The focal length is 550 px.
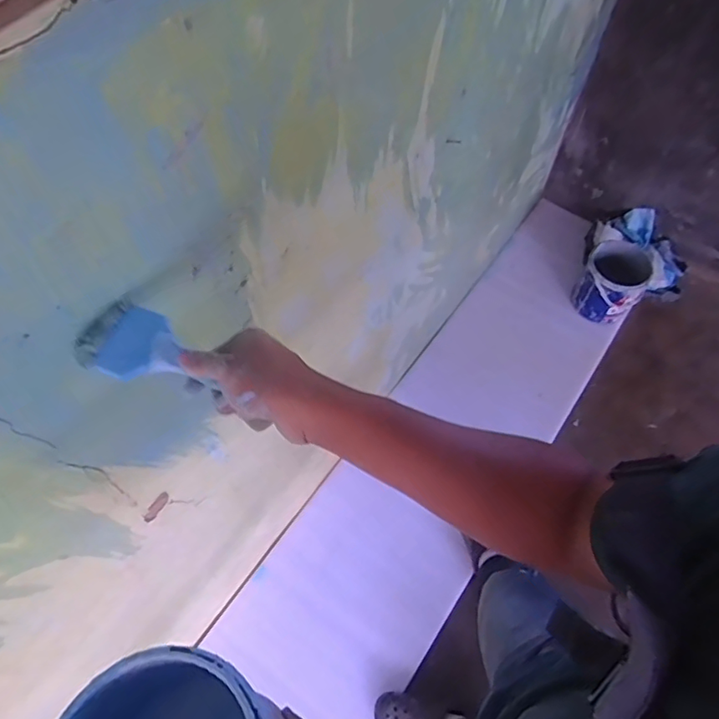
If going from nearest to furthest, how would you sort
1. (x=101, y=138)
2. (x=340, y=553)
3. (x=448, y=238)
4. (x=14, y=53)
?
(x=14, y=53) < (x=101, y=138) < (x=448, y=238) < (x=340, y=553)

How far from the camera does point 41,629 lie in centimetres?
70.3

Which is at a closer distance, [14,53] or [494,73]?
[14,53]

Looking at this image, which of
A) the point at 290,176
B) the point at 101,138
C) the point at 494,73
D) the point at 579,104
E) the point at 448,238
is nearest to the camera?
the point at 101,138

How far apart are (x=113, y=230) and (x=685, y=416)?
5.251 feet

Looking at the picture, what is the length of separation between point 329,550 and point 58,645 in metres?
0.71

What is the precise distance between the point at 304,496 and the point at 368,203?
2.495ft

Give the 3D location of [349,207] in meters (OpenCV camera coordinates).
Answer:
(-0.015, -0.220, 0.795)

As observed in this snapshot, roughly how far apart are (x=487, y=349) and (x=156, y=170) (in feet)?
4.42

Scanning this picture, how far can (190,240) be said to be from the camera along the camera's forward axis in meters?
0.55

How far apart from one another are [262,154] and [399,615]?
1.14 meters

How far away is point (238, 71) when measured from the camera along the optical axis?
490 millimetres

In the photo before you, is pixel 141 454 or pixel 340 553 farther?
pixel 340 553

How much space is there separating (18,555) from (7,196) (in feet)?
1.35

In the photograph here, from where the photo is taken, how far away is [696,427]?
1543 millimetres

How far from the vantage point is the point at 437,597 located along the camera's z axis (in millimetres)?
1331

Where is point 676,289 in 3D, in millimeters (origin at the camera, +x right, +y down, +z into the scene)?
(1048, -231, 1811)

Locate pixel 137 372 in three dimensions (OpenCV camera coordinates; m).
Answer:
(-0.194, 0.011, 0.479)

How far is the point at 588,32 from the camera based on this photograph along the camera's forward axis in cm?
138.4

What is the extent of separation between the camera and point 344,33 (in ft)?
1.93

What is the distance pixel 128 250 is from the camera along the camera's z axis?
487 millimetres

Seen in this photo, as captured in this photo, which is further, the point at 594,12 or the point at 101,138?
the point at 594,12

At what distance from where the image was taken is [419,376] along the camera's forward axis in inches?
63.23
